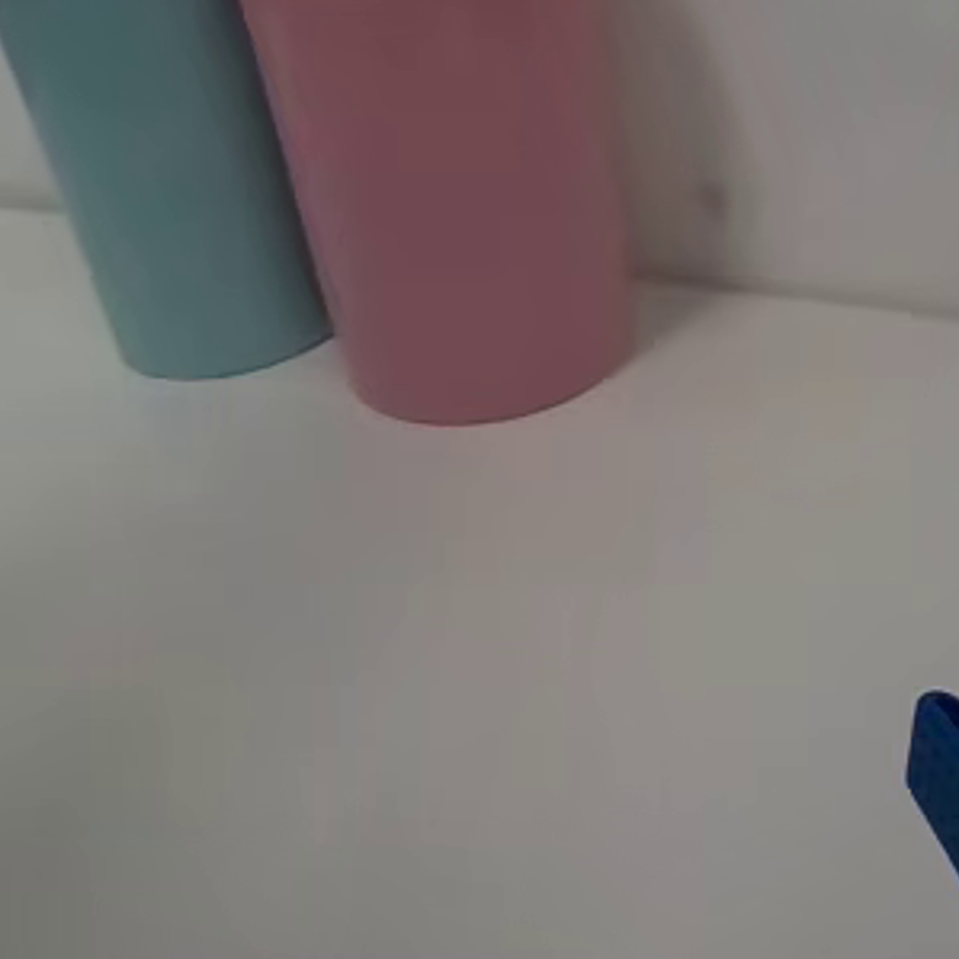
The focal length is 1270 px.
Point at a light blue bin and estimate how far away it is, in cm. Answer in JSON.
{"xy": [136, 68], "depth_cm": 58.2}
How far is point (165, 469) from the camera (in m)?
0.606
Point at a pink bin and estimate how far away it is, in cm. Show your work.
Pixel: (441, 97)
Edges: (294, 175), (610, 120)
Size in the image = sqrt((610 - 294)^2 + (175 - 120)^2) = 321 px
Actual size ≈ 14.1 cm
Depth = focal length * actual size / size in the image = 1270 * 14.1 / 321 = 55.8 cm
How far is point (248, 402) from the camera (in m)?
0.648
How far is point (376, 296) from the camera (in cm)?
56.9
